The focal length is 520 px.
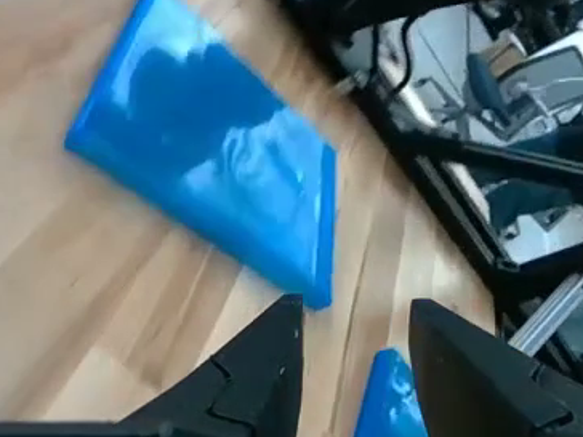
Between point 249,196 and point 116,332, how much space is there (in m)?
0.114

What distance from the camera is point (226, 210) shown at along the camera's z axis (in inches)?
11.15

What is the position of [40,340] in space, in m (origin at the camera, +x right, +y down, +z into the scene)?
(-0.093, 0.045, 0.195)

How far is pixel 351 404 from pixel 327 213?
0.127 m

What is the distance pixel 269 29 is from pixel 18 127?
264 mm

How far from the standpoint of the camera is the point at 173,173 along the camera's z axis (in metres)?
0.265

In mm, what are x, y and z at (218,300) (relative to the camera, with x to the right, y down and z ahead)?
(-37, 42, 269)

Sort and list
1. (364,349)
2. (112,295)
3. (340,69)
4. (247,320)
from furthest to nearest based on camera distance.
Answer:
(340,69) → (364,349) → (247,320) → (112,295)

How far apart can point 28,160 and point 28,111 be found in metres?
0.025

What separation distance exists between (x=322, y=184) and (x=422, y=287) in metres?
0.157

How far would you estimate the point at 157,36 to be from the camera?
298mm

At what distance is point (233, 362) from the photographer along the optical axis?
7.4 centimetres

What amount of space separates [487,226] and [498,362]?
0.573 metres

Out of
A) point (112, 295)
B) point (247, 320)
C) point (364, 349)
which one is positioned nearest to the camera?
point (112, 295)

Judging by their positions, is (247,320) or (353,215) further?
(353,215)

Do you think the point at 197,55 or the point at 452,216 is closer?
the point at 197,55

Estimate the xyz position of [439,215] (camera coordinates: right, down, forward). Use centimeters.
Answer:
(16.2, -0.3, 56.0)

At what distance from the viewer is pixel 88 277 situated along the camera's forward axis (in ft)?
0.721

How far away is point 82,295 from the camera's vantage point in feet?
0.704

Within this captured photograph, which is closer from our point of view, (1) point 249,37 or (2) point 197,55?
(2) point 197,55

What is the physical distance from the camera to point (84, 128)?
0.778 feet

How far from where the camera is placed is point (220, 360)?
0.074 m

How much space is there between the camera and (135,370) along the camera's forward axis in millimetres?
218
